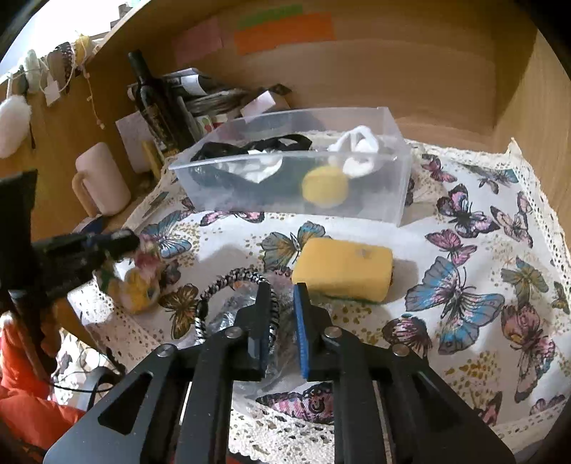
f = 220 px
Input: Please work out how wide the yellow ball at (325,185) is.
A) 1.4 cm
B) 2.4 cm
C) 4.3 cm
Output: C)
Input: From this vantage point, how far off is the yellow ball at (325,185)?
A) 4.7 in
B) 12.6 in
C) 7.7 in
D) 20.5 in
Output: C)
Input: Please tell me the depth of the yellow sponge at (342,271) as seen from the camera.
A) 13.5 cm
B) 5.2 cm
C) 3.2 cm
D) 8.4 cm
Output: A)
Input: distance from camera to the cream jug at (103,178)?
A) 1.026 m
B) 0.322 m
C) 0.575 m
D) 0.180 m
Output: B)
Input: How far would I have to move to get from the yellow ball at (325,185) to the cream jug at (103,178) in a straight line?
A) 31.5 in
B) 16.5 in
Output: B)
